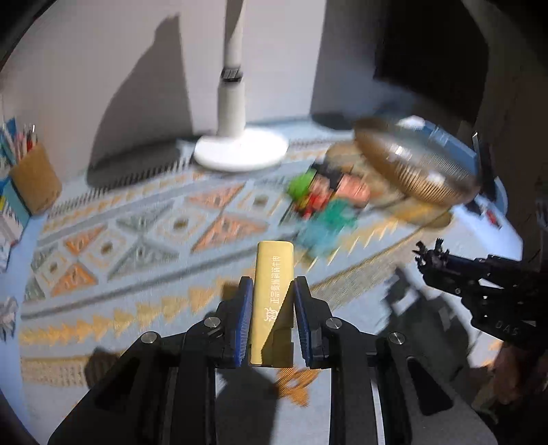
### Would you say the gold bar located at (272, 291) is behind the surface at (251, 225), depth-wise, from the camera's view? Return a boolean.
false

